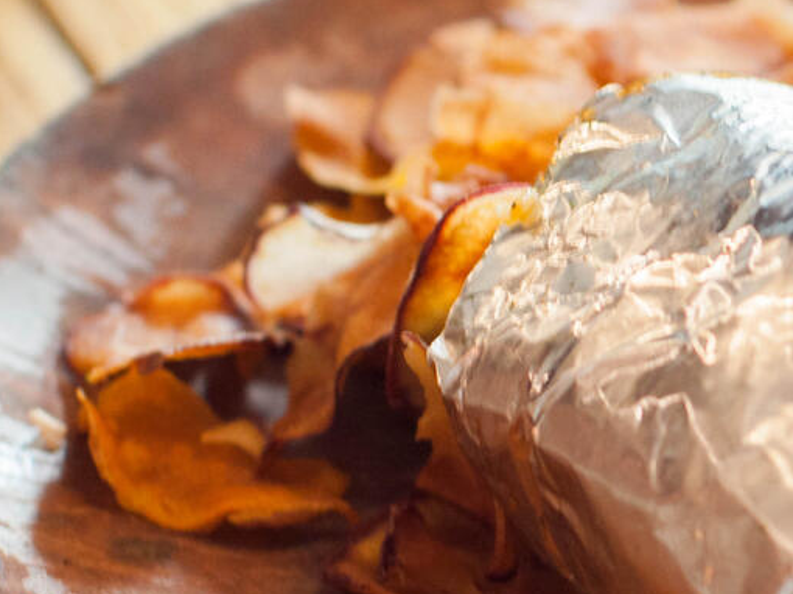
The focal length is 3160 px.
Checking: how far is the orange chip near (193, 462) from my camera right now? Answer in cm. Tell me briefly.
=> 42.5cm or so.
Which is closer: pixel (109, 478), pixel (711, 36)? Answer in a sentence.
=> Pixel (109, 478) is nearer.
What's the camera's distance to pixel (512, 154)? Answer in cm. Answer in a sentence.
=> That's 45.7cm.
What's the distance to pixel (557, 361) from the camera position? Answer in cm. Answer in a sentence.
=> The depth is 38.2cm.
